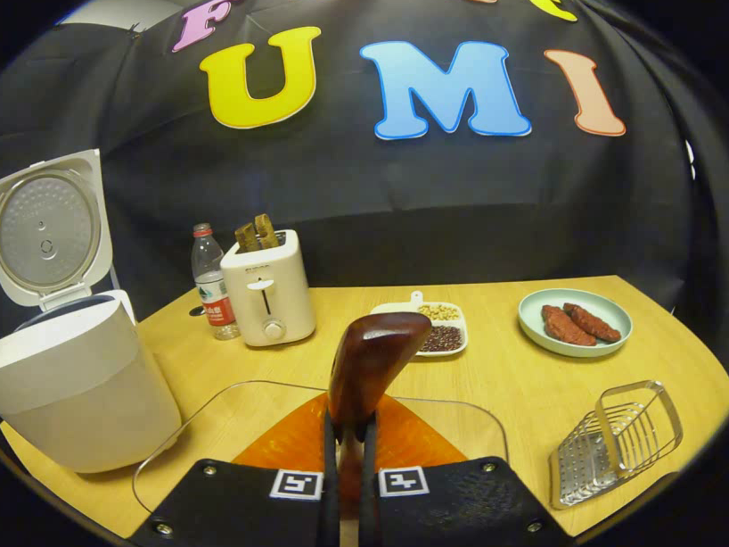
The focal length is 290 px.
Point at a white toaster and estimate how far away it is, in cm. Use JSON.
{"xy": [263, 274], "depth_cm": 39.8}
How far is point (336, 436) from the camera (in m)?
0.102
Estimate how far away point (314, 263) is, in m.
0.649
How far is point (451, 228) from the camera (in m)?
0.556
